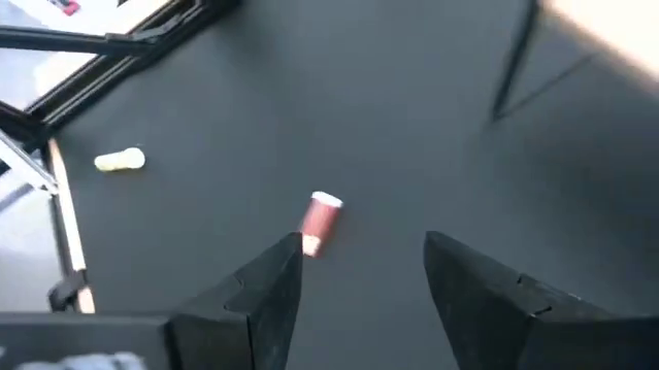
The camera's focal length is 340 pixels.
Q1. What's the range from the camera to pixel <571, 318> in m?
A1. 0.054 m.

Q2. Looking at this photo, what's the depth of pixel <226, 30> in m?
A2. 0.495 m.

Q3. What's the z-distance of pixel <612, 173> from the camera in m?
A3. 0.288 m.

Q4. Let me check the distance from pixel <395, 116> to pixel <241, 174>. [m]
A4. 0.190 m.

Q5. If I'm looking through this camera, how far away is pixel <143, 238> in m?
A5. 0.409 m.

Q6. Could you estimate how far pixel <265, 60> is from the camera in m?
A6. 0.450 m.

Q7. depth of pixel <395, 116>
[m]
A7. 0.365 m.

